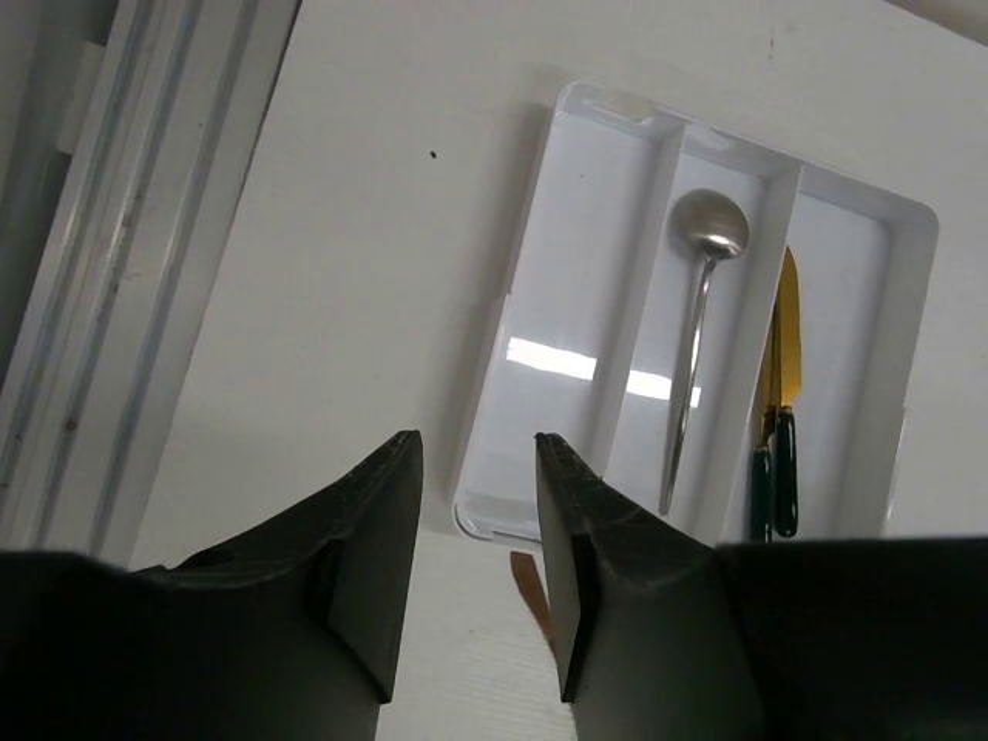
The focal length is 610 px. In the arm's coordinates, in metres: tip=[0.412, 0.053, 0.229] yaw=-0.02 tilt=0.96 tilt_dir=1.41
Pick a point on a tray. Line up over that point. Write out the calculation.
Tray: at (588, 317)
Where the gripper would land: (421, 427)
Error right in the image: about 0.103 m
Error up in the image: about 0.067 m
Image right, in the arm's axes = (cos(yaw), sin(yaw)) = (cos(-0.02), sin(-0.02)) = (1.000, -0.020)
Image up, in the arm's axes = (-sin(yaw), cos(yaw)) = (0.020, 1.000)
Move = error right * image right + error up * image up = 0.103 * (1.000, -0.020) + 0.067 * (0.020, 1.000) = (0.104, 0.065) m
Goal = tip + move = (0.412, 0.053) + (0.104, 0.065) = (0.516, 0.118) m
Length of the move = sqrt(0.104^2 + 0.065^2) = 0.123 m
Lined up already (within 0.02 m)? 0.123 >= 0.02, so no
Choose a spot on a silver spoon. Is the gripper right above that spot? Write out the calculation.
Silver spoon: at (707, 219)
Where the gripper would land: (421, 427)
Error right in the image: about 0.178 m
Error up in the image: about 0.129 m
Image right, in the arm's axes = (cos(yaw), sin(yaw)) = (cos(-0.02), sin(-0.02)) = (1.000, -0.020)
Image up, in the arm's axes = (-sin(yaw), cos(yaw)) = (0.020, 1.000)
Move = error right * image right + error up * image up = 0.178 * (1.000, -0.020) + 0.129 * (0.020, 1.000) = (0.181, 0.125) m
Goal = tip + move = (0.412, 0.053) + (0.181, 0.125) = (0.593, 0.178) m
Length of the move = sqrt(0.181^2 + 0.125^2) = 0.220 m
Lined up (within 0.02 m)? 0.220 >= 0.02, so no
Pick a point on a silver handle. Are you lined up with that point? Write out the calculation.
Silver handle: at (687, 358)
Where the gripper would land: (421, 427)
Error right in the image: about 0.169 m
Error up in the image: about 0.041 m
Image right, in the arm's axes = (cos(yaw), sin(yaw)) = (cos(-0.02), sin(-0.02)) = (1.000, -0.020)
Image up, in the arm's axes = (-sin(yaw), cos(yaw)) = (0.020, 1.000)
Move = error right * image right + error up * image up = 0.169 * (1.000, -0.020) + 0.041 * (0.020, 1.000) = (0.170, 0.038) m
Goal = tip + move = (0.412, 0.053) + (0.170, 0.038) = (0.582, 0.091) m
Length of the move = sqrt(0.170^2 + 0.038^2) = 0.174 m
Lined up (within 0.02 m)? 0.174 >= 0.02, so no
